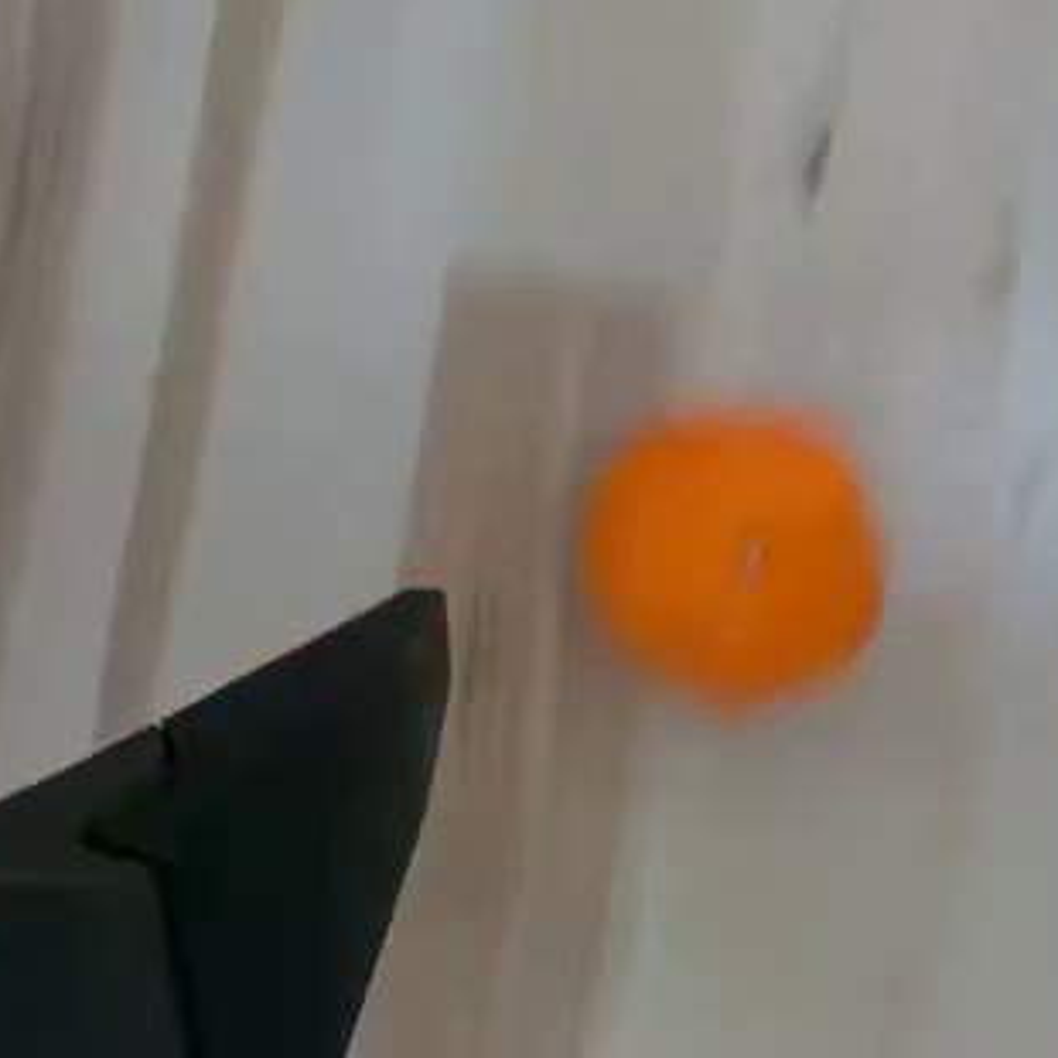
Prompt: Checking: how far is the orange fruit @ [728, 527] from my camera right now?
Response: It's roughly 14.3 centimetres from the lens.

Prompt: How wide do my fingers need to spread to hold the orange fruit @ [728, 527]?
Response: Close to 4.0 centimetres.

